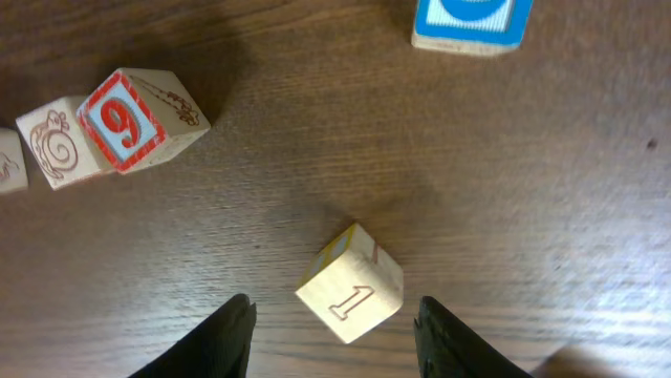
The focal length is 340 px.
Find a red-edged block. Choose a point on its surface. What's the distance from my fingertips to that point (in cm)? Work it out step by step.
Where the fingertips would meet: pixel (331, 313), depth ≈ 9.5 cm
Red-edged block: pixel (124, 129), depth ≈ 12.8 cm
Ahead = object depth - fingertip depth = 12.8 - 9.5 = 3.3 cm
Right of the fingertips ≈ -7.9 cm
Down from the fingertips ≈ -5.7 cm
Total distance = √(ahead² + right² + down²) = √(3.3² + (-7.9)² + (-5.7)²) = 10.3 cm
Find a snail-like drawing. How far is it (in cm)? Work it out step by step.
Position in the image: (52, 145)
Edges: (46, 121), (62, 179)
Span in pixels = √((62 - 46)² + (179 - 121)²) = 60 px
True span ≈ 2.3 cm
Depth = focal length × true span / span in pixels = 340 × 2.3 / 60 = 13.0 cm
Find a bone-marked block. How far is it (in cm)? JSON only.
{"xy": [350, 287], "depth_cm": 12.8}
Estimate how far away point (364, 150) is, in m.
0.14
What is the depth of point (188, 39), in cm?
14.5
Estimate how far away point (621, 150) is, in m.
0.12
